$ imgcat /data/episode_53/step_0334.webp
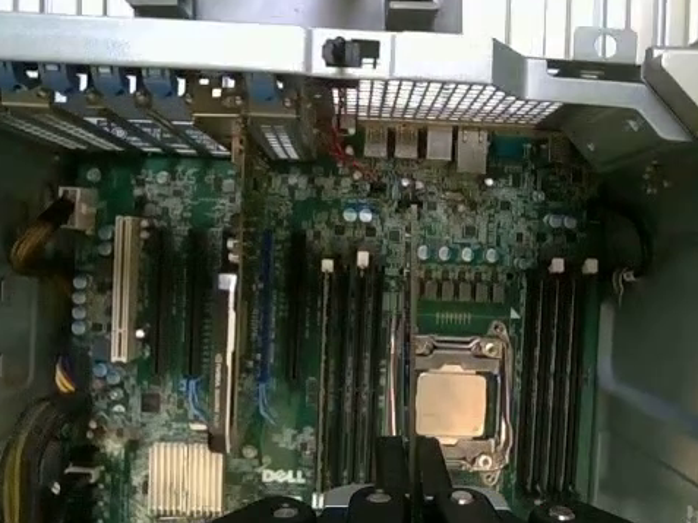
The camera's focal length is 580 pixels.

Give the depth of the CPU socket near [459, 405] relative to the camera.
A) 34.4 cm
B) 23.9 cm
A) 34.4 cm
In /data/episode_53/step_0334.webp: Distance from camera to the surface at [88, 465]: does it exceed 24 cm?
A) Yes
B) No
A) Yes
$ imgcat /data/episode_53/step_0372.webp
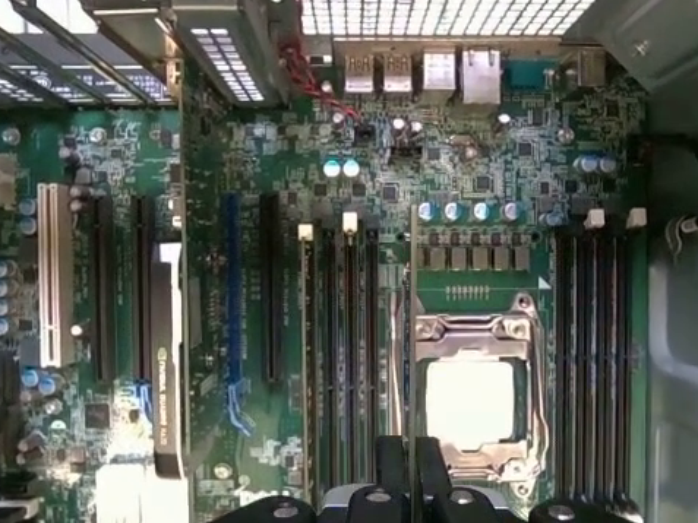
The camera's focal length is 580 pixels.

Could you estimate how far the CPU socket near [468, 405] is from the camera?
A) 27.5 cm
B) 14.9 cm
A) 27.5 cm
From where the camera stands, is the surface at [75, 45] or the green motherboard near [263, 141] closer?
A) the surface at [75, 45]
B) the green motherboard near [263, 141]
A) the surface at [75, 45]
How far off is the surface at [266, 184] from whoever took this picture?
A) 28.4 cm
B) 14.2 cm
A) 28.4 cm
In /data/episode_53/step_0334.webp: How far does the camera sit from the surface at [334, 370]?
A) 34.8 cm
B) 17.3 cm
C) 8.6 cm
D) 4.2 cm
A) 34.8 cm
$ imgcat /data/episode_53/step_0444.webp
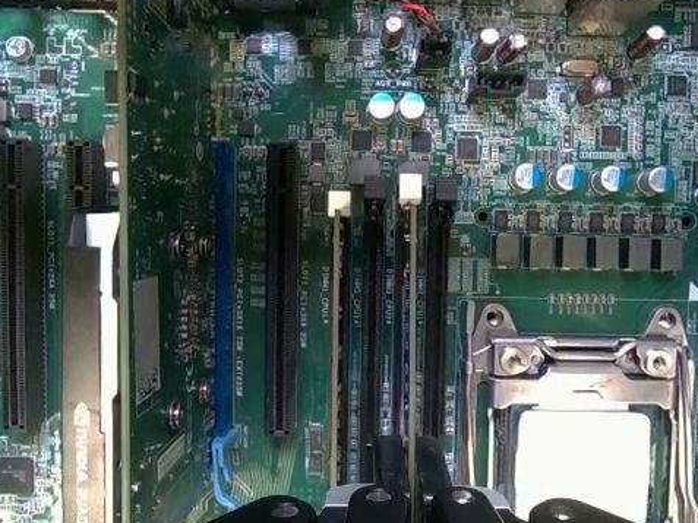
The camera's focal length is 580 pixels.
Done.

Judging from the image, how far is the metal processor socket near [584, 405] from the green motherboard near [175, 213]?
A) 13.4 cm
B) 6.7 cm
A) 13.4 cm
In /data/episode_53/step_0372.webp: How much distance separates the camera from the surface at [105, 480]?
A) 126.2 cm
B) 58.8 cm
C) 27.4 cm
C) 27.4 cm
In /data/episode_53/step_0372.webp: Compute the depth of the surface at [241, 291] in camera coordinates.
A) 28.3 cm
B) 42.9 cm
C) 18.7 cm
A) 28.3 cm
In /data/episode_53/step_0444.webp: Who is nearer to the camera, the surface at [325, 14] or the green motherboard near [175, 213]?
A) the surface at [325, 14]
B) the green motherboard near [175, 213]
B) the green motherboard near [175, 213]
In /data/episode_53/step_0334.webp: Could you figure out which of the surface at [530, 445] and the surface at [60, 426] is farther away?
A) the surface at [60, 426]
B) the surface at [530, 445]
B) the surface at [530, 445]
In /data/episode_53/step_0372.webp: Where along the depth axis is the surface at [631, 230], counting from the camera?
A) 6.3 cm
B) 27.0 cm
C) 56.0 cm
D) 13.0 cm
B) 27.0 cm
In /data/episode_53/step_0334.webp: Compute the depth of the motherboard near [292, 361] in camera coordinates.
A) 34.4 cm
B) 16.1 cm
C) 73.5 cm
A) 34.4 cm
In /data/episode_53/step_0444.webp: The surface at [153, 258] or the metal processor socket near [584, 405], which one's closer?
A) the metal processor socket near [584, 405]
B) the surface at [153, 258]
B) the surface at [153, 258]
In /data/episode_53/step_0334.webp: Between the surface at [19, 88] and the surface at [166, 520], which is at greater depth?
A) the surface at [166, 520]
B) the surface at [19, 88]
A) the surface at [166, 520]
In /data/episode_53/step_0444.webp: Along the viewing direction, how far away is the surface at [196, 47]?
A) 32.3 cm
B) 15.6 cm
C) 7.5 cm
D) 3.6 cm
B) 15.6 cm
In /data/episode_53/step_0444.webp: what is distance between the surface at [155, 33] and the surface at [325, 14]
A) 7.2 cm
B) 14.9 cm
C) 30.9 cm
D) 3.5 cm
A) 7.2 cm
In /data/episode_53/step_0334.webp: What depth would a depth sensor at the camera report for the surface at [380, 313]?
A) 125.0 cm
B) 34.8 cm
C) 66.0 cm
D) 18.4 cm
B) 34.8 cm
